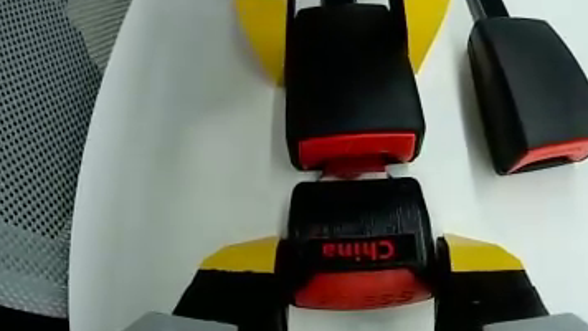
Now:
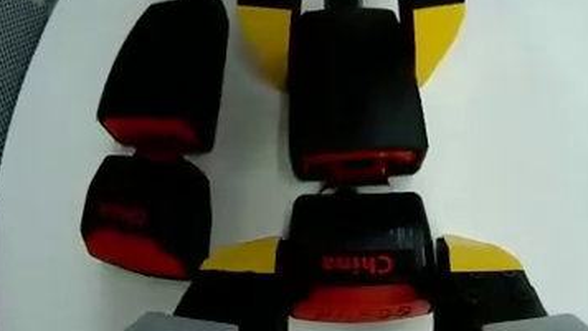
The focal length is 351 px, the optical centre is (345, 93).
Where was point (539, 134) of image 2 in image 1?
out of view
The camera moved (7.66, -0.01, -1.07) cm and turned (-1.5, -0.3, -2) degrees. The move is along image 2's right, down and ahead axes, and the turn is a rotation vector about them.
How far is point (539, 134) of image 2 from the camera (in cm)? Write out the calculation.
In image 1: out of view, so can't triangulate
Depth ~ 15.9 cm
